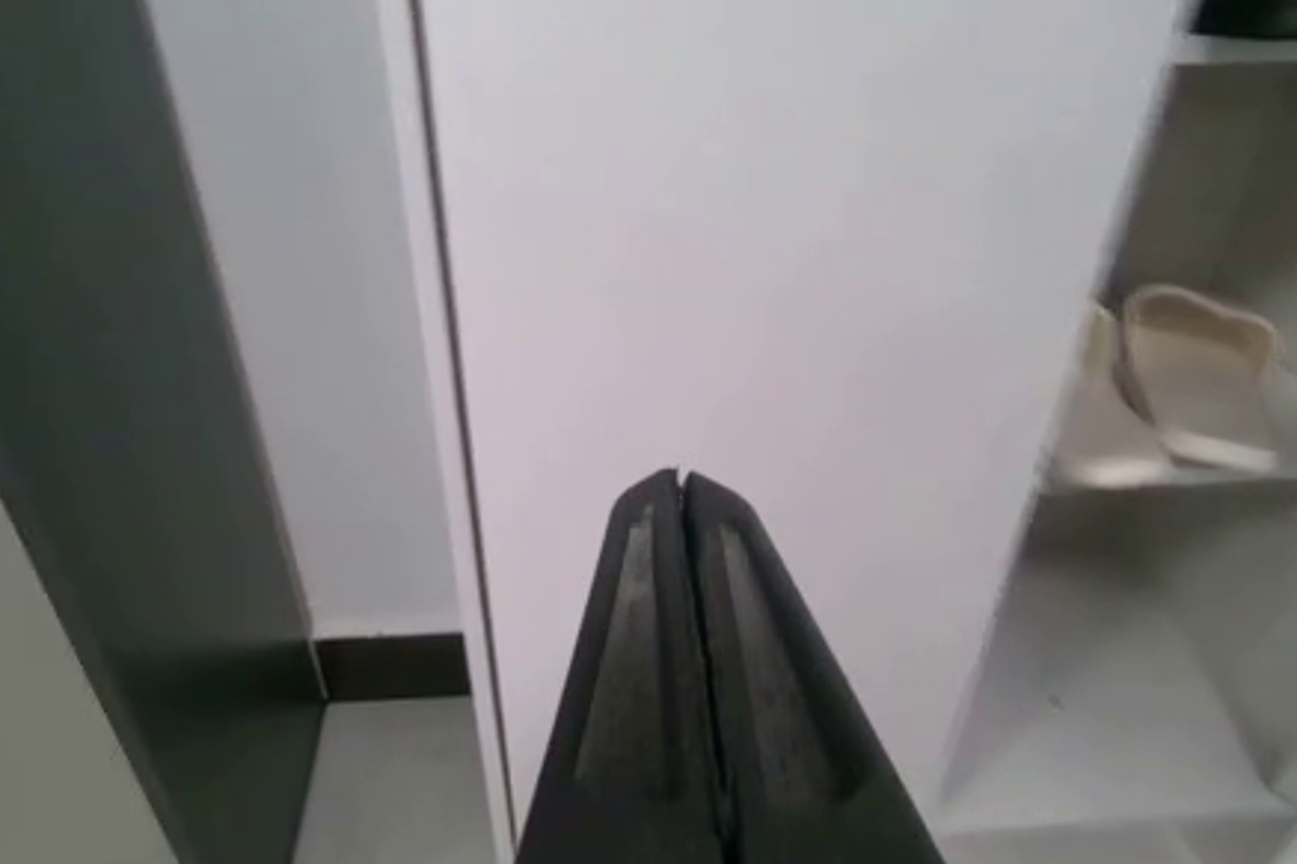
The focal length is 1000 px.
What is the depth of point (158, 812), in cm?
54.2
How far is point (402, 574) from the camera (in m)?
0.791
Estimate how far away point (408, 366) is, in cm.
67.3
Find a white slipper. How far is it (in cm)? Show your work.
Position in the image: (1203, 345)
Endpoints: (1124, 376), (1260, 379)
Apparent size = sqrt((1260 - 1124)^2 + (379 - 376)^2) = 136 px
Real size ≈ 7.8 cm
Depth = focal length * real size / apparent size = 1000 * 7.8 / 136 = 57.4 cm
